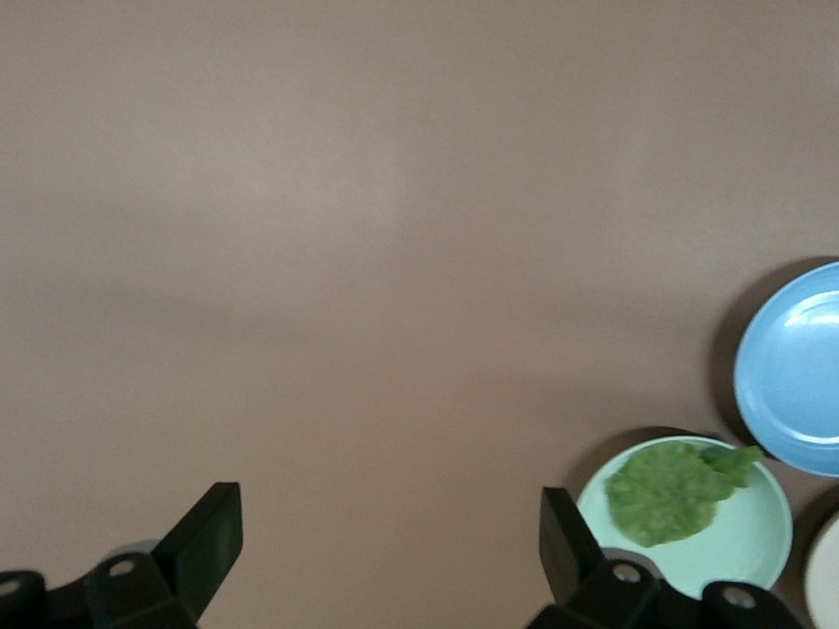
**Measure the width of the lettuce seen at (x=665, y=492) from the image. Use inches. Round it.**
5 inches.

